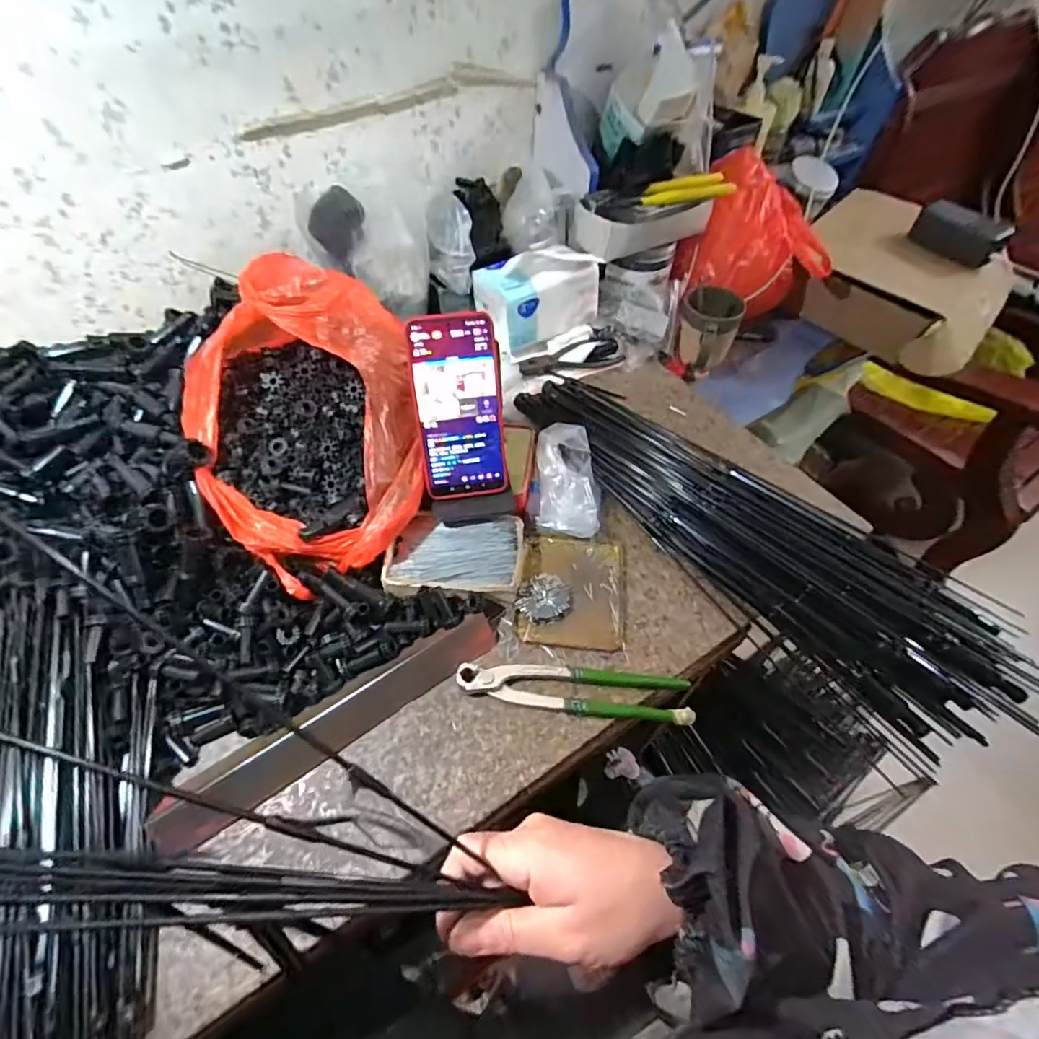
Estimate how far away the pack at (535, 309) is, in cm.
68.8
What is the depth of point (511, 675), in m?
0.438
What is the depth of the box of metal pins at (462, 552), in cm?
50.6
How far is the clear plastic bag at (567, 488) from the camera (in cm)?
56.0
